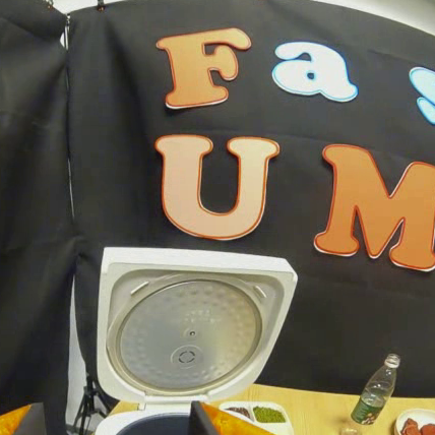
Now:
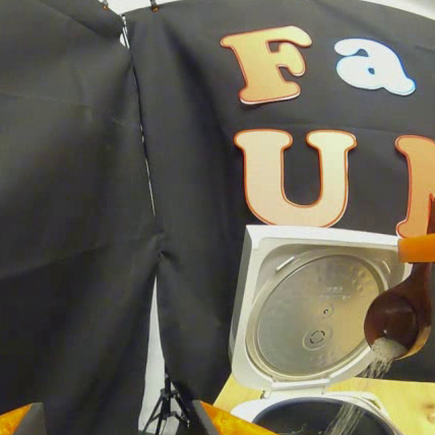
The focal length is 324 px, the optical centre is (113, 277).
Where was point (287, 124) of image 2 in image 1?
[210, 130]
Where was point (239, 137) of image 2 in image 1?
[160, 142]
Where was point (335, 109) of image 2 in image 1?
[264, 115]
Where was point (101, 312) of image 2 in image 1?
[12, 313]
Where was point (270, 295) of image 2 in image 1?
[128, 316]
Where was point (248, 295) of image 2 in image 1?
[102, 316]
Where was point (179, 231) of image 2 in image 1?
[97, 233]
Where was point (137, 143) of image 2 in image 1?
[60, 146]
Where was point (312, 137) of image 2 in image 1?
[233, 144]
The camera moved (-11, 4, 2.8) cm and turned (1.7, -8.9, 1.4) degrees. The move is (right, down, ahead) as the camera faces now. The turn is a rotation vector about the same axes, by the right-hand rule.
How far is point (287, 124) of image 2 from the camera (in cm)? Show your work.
Match in image 1: (210, 130)
Lens distortion: too large to triangulate
Estimated depth: about 73.2 cm
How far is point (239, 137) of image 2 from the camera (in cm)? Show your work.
Match in image 1: (160, 142)
Lens distortion: too large to triangulate
Estimated depth: about 84.7 cm
